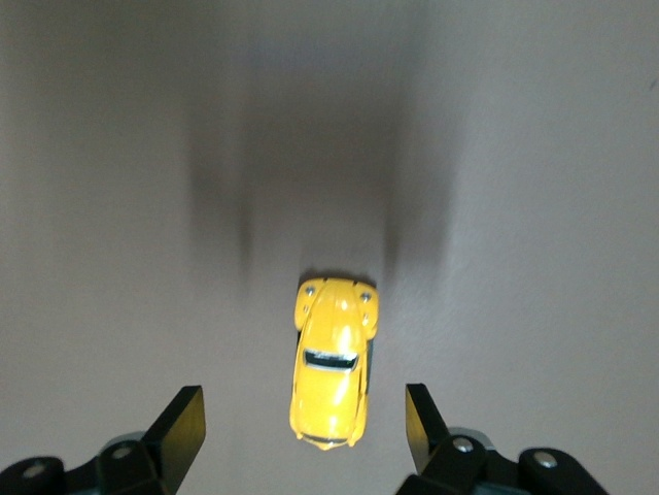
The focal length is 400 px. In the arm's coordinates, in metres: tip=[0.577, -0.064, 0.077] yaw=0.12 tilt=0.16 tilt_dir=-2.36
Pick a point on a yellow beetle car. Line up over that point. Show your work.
Yellow beetle car: pixel (333, 361)
Going straight down, the gripper lands at: (319, 350)
Gap right in the image ≈ 0.006 m
Gap up in the image ≈ -0.005 m
Image right, in the arm's axes = (cos(yaw), sin(yaw)) = (cos(0.12), sin(0.12)) = (0.993, 0.120)
Image up, in the arm's axes = (-sin(yaw), cos(yaw)) = (-0.120, 0.993)
Move = gap right * image right + gap up * image up = 0.006 * (0.993, 0.120) + (-0.005) * (-0.120, 0.993) = (0.007, -0.004) m
Target = tip + move = (0.577, -0.064) + (0.007, -0.004) = (0.584, -0.068) m
Distance to move = sqrt(0.007^2 + (-0.004)^2) = 0.008 m
Lined up before moving (within 0.02 m)? 0.008 < 0.02, so yes
